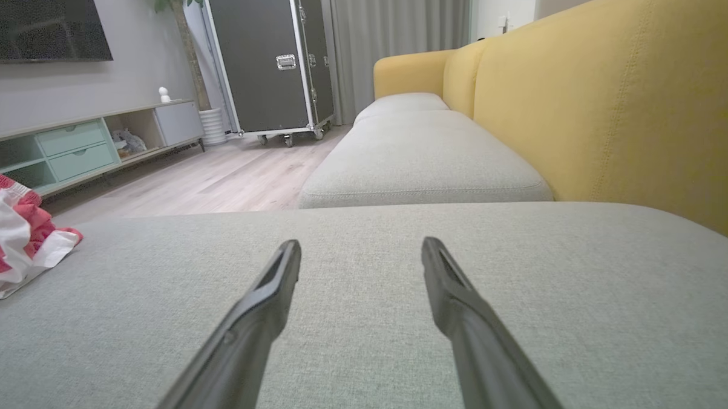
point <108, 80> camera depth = 2.30 metres
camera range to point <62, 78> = 1.96 metres
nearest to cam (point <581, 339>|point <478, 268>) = Point <581, 339>
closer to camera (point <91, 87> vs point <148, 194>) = Point <148, 194>
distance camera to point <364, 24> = 3.30 metres
